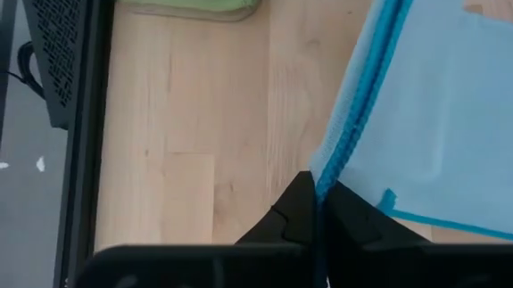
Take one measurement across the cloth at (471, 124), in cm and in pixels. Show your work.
Actual span ≈ 18.4 cm
Edge pixels: (432, 224), (511, 24)
Apparent span = √((511 - 432)² + (224 - 24)²) = 215 px
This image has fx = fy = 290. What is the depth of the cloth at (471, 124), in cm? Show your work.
Depth = focal length · actual span / apparent span = 290 · 18.4 / 215 = 24.8 cm
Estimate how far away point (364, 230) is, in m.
0.064
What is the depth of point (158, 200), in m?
0.265
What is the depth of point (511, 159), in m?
0.238
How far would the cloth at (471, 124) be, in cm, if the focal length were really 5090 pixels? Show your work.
Depth = focal length · actual span / apparent span = 5090 · 18.4 / 215 = 435.6 cm
